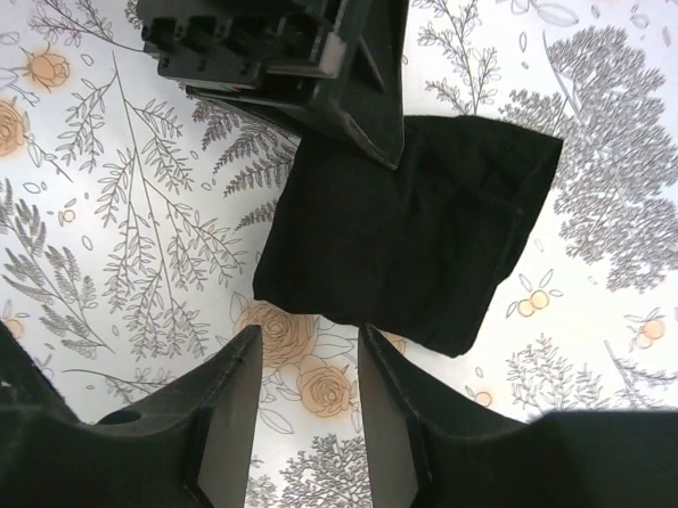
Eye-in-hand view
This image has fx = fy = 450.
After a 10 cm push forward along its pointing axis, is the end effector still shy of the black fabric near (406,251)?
No

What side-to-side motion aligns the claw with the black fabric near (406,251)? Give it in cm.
Right by 4.5 cm

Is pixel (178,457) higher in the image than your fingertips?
No

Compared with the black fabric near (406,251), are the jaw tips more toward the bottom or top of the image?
Bottom

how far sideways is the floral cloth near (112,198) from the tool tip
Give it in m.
Left by 0.102 m

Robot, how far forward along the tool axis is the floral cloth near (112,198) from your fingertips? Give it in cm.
9.5 cm

